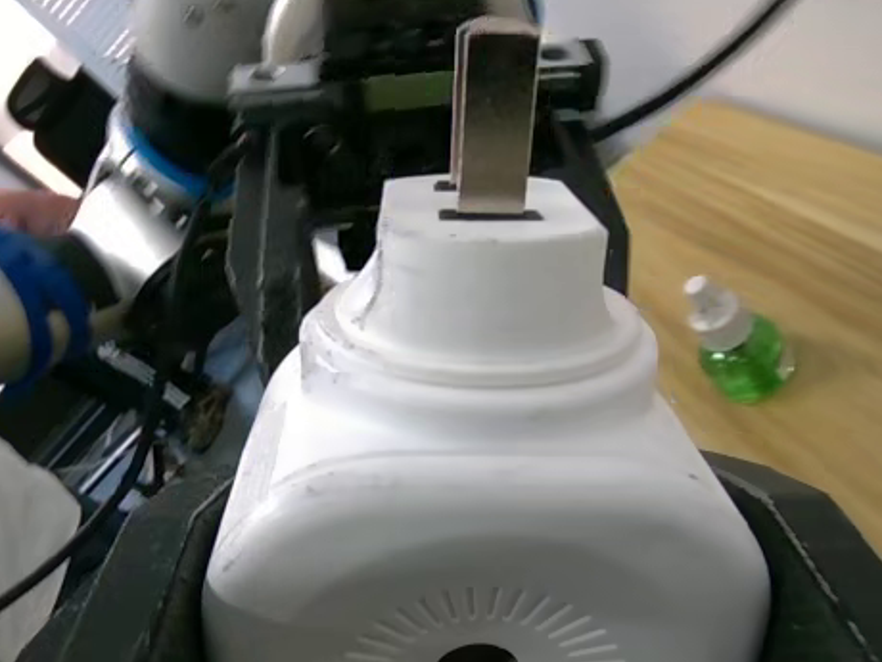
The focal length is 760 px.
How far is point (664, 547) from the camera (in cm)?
6.7
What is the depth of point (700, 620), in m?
0.071
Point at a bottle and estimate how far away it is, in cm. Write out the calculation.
Location: (746, 355)
Edges: (700, 362), (758, 315)
Span in the image = sqrt((758 - 700)**2 + (362 - 315)**2) = 75 px
Physical span ~ 3.8 cm
Depth = focal length * physical span / span in the image = 760 * 3.8 / 75 = 38.5 cm
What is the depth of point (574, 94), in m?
0.174
